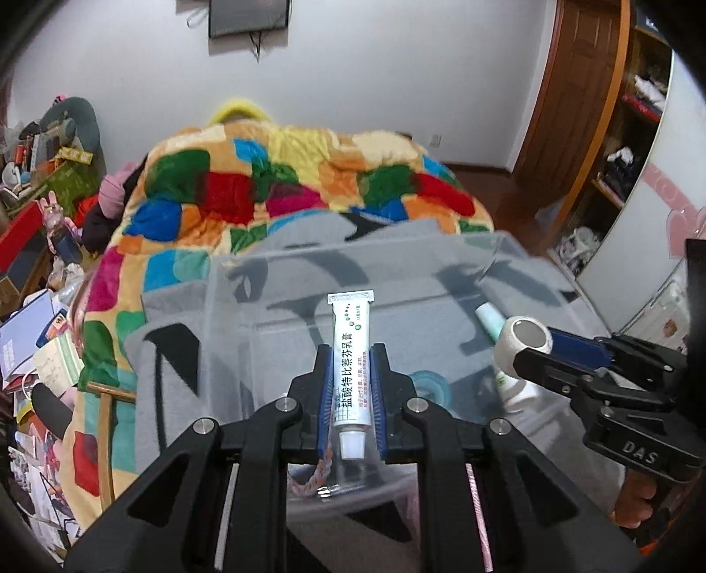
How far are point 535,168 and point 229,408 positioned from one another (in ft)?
8.096

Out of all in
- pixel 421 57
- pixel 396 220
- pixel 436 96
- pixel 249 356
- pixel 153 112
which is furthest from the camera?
pixel 436 96

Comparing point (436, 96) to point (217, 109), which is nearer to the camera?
point (217, 109)

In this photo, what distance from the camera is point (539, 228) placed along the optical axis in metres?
1.521

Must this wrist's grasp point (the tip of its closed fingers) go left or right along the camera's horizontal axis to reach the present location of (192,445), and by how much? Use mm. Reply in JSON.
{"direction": "left", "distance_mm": 43}

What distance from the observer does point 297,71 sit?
1.111m

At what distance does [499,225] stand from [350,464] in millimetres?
1695

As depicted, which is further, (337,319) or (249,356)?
(249,356)

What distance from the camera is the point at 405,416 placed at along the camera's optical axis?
0.074 m

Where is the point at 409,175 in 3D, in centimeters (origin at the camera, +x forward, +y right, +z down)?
(63.4, 14.1, -27.7)

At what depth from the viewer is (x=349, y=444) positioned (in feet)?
0.298

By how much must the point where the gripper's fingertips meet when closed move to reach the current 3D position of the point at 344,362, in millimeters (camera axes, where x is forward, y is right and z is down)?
(-18, -3, -2)

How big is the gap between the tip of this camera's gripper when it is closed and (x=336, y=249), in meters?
0.084

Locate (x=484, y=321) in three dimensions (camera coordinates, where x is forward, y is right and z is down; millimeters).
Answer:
(234, 124, 34)

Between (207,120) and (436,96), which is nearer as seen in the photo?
(207,120)

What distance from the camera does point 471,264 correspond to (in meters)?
0.247

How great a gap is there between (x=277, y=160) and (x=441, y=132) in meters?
1.542

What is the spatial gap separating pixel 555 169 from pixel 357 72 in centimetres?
160.9

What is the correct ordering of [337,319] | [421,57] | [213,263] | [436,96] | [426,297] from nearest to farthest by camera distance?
[337,319] < [213,263] < [426,297] < [421,57] < [436,96]

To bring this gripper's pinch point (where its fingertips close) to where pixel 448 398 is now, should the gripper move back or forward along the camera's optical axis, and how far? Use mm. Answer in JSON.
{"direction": "forward", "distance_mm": 42}

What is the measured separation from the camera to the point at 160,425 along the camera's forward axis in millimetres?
147

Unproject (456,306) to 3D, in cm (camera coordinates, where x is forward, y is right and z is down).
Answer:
(25.6, 10.3, 2.1)

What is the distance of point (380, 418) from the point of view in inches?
3.05

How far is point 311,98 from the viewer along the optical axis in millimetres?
1268

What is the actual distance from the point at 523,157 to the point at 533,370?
2452 mm

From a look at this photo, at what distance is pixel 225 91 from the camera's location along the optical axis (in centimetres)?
106.0

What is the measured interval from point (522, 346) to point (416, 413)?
0.102 meters
